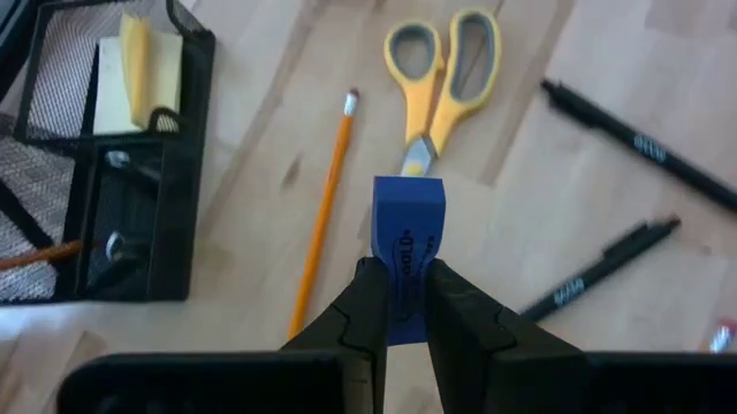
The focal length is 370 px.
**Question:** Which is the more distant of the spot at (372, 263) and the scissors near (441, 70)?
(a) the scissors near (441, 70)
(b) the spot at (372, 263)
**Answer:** a

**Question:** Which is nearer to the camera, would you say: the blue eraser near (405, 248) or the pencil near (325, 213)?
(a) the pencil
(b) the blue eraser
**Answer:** b

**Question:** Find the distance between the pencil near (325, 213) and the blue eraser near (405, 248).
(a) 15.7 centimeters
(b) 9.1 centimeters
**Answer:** a

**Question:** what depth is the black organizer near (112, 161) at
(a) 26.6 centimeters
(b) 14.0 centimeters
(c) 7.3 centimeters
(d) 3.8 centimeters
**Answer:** a

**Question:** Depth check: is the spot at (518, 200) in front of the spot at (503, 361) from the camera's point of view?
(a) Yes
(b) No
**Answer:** b

